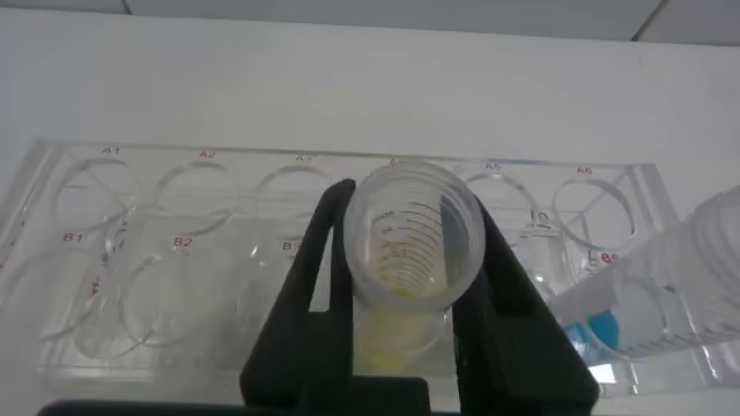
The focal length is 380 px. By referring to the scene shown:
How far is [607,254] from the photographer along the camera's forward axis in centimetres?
21.0

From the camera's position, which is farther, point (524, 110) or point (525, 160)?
point (524, 110)

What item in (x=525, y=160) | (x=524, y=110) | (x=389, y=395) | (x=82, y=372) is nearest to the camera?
(x=389, y=395)

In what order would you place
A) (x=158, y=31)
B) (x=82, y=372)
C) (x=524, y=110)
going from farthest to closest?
(x=158, y=31) > (x=524, y=110) > (x=82, y=372)

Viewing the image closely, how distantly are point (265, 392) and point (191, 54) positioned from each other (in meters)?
0.28

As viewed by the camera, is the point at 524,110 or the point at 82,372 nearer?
the point at 82,372

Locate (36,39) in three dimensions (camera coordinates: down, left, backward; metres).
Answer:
(-0.128, 0.246, -0.276)

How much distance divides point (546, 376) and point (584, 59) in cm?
30.4

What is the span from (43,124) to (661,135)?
0.41 metres

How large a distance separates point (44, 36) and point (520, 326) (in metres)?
0.37

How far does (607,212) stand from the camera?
0.734 ft

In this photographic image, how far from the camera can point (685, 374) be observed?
0.18 meters

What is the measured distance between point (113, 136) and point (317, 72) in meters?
0.14

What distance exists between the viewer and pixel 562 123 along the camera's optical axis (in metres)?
0.26

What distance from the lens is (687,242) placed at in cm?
8.9

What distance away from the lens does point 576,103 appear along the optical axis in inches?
10.49

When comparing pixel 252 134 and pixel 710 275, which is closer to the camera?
pixel 710 275

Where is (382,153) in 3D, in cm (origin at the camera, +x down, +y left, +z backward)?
(-3.7, -0.9, -23.8)

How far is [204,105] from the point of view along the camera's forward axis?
0.824 feet

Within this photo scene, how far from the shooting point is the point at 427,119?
253mm

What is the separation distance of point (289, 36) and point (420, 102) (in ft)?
0.38

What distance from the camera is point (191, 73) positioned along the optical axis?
10.48 inches

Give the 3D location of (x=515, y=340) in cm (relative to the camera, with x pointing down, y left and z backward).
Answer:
(2.4, -2.7, -6.9)
